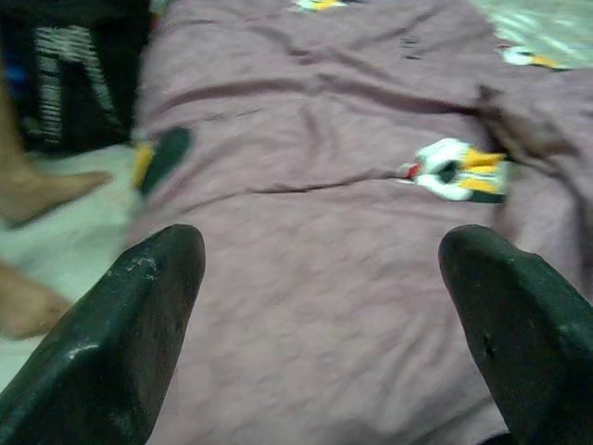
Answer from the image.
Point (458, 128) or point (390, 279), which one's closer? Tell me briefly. Between point (390, 279) and point (458, 128), the one more in the foreground is point (390, 279).
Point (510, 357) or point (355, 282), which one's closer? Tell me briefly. Between point (355, 282) and point (510, 357), the one more in the foreground is point (510, 357).
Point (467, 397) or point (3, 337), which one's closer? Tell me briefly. Between point (3, 337) and point (467, 397), the one more in the foreground is point (467, 397).
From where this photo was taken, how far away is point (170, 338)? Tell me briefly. The distance between the lens and point (170, 338) is 7.8 cm.
